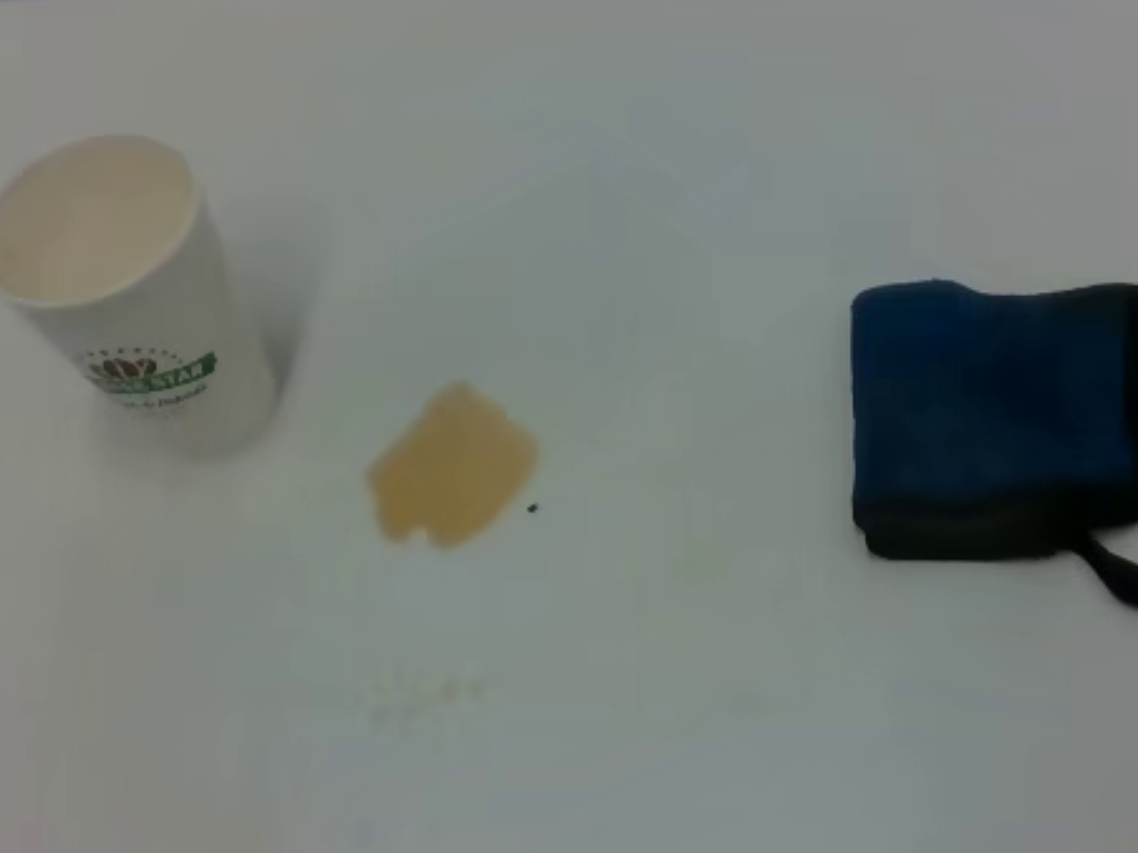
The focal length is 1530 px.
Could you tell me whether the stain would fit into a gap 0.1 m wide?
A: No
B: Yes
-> B
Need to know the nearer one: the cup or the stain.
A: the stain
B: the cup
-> B
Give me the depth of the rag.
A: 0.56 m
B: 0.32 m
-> A
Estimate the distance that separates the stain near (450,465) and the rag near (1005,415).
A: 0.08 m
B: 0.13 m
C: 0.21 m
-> C
